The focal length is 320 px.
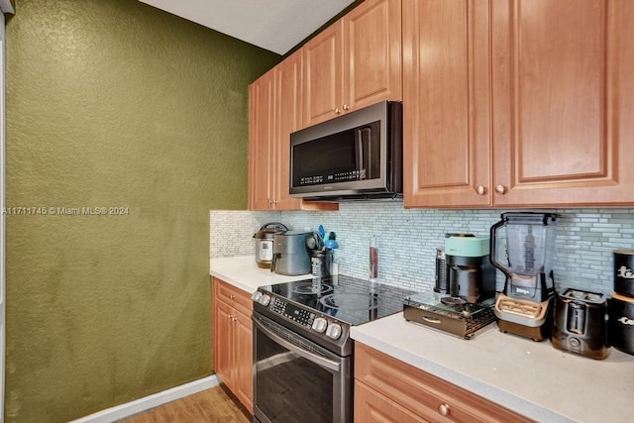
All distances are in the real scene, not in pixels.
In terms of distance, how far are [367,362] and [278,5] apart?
7.01 feet

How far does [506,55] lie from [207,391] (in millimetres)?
2666

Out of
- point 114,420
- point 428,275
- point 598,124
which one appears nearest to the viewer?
point 598,124

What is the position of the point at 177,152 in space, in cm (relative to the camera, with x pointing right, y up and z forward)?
(-99, 42, 224)

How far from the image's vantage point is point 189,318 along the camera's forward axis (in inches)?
90.5

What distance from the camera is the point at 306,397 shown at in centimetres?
138

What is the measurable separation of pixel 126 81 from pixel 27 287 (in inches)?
53.2

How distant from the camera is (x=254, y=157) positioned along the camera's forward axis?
2494 millimetres

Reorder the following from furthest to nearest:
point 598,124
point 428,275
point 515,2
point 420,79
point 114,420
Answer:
1. point 114,420
2. point 428,275
3. point 420,79
4. point 515,2
5. point 598,124

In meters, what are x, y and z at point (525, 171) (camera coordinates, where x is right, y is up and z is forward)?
(0.67, 0.13, 1.01)

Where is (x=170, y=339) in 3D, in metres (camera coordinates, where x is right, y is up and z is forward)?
(-1.03, -0.90, 2.22)

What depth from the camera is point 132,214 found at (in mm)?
2068

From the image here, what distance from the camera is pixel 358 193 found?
5.04ft

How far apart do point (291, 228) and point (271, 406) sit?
4.45 ft

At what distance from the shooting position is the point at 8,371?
1724 millimetres

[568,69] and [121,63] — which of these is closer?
[568,69]

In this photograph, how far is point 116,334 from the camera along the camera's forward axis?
202 cm

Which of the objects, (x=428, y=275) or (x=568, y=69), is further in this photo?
(x=428, y=275)

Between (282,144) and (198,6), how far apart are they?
1.06 meters

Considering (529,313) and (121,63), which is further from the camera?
(121,63)

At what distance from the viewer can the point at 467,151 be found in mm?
1160

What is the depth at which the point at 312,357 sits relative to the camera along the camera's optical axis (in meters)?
1.31

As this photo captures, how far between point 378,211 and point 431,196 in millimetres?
652
